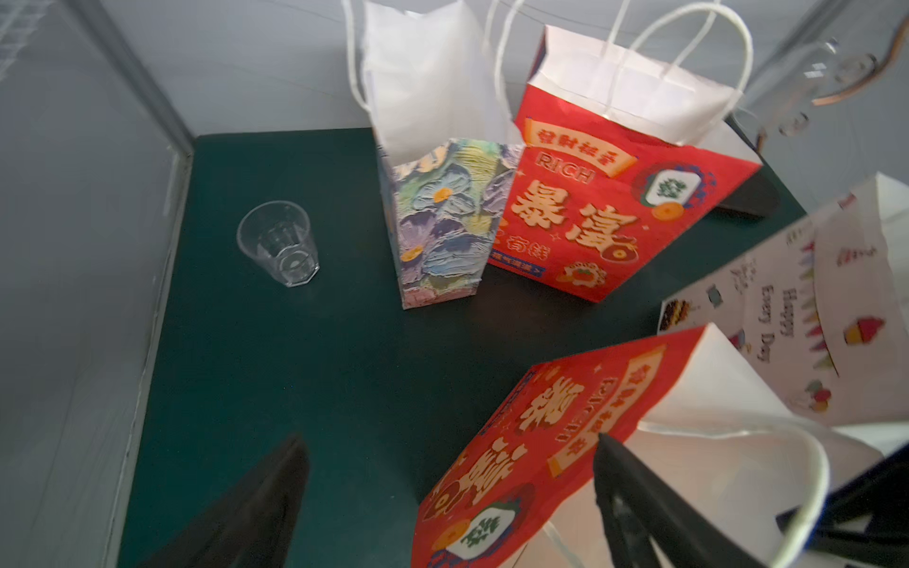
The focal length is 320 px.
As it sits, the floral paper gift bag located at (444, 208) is 25.4cm tall.
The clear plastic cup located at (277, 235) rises 8.5cm from the table.
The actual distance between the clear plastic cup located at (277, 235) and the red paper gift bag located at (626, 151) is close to 43.1cm.
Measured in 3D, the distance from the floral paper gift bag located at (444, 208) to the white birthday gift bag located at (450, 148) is 6.4cm.
